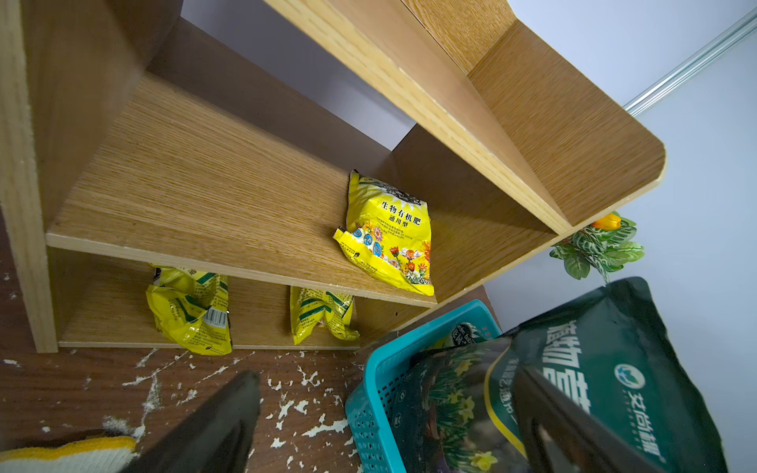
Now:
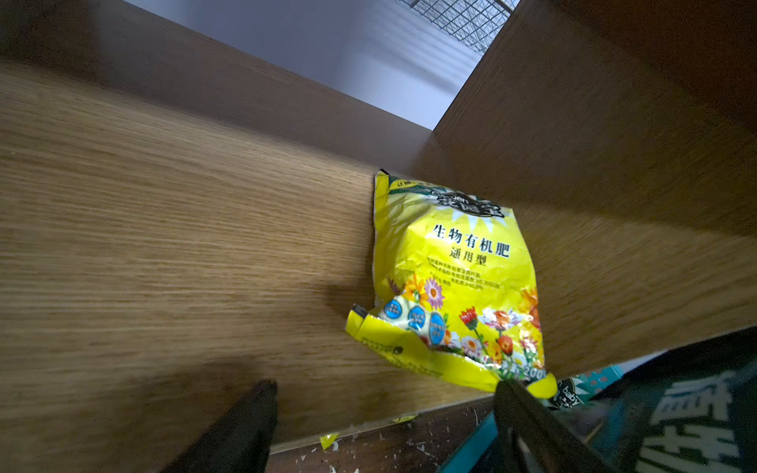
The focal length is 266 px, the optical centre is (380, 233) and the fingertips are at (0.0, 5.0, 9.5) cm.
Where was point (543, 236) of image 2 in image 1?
[443, 224]
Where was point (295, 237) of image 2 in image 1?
[305, 195]
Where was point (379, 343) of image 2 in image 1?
[349, 247]
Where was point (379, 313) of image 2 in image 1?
[350, 233]
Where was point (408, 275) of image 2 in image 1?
[366, 220]
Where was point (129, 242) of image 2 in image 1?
[228, 177]
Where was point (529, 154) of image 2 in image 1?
[439, 179]
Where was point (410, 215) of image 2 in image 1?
[370, 195]
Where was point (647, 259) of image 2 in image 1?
[484, 235]
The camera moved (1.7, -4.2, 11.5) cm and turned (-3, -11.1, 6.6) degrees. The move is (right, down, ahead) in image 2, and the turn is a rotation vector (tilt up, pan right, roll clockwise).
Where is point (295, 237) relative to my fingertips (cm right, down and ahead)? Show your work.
Match in image 1: (305, 195)
Lens distortion: small
Corrected for the turn = (305, 195) rotated by (3, 11.1, -6.6) degrees = (353, 188)
Disparity in x = 353 - 295 = 58 px
Pixels from centre = 353 - 380 = -27 px
Depth = (focal length · move right - pixels from centre · move ahead) / disparity = (266 · 1.7 - (-27) · 11.5) / 58 = (452.2 - (-310.5)) / 58 = 762.7 / 58 = 13.2 cm
Right of the camera = (x - centre x) · depth / focal length = (295 - 380) · 13.2 / 266 = -4.2 cm
Down from the camera = (y - centre y) · depth / focal length = (237 - 233) · 13.2 / 266 = 0.2 cm
Offset = (right, down, depth) - fingertips = (-4.2, 0.2, 13.2) - (0.0, 5.0, 9.5) = (-4.2, -4.8, 3.7) cm
If I closed now, would that point be between the fingertips? no
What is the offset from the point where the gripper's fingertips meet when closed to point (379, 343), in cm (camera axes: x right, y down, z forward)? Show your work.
Match in image 1: (349, 247)
Lens distortion: small
Corrected for the turn = (349, 247) rotated by (3, 11.1, -6.6) degrees = (402, 234)
Disparity in y = 234 - 343 = -109 px
Pixels from centre = 234 - 233 = 1 px
Depth = (focal length · move down - pixels from centre · move ahead) / disparity = (266 · (-4.2) - 1 · 11.5) / (-109) = (-1117.2 - 11.5) / (-109) = -1128.7 / (-109) = 10.4 cm
Right of the camera ≈ -0.1 cm
Down from the camera ≈ 4.1 cm
Offset = (right, down, depth) - fingertips = (-0.1, 4.1, 10.4) - (0.0, 5.0, 9.5) = (-0.1, -0.9, 0.9) cm
If I closed now, would that point be between the fingertips? maybe
